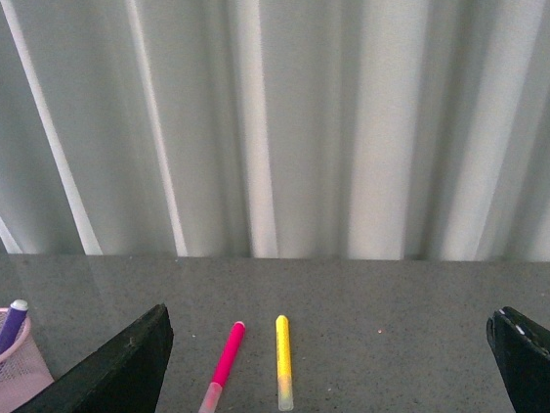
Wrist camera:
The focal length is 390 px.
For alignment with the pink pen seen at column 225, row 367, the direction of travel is left.
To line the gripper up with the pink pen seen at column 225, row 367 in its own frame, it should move 8.6 centimeters to the left and 28.7 centimeters down.
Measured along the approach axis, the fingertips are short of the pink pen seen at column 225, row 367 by 22.9 centimeters.
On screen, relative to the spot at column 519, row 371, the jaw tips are higher.
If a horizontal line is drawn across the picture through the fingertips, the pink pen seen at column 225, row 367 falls below it.
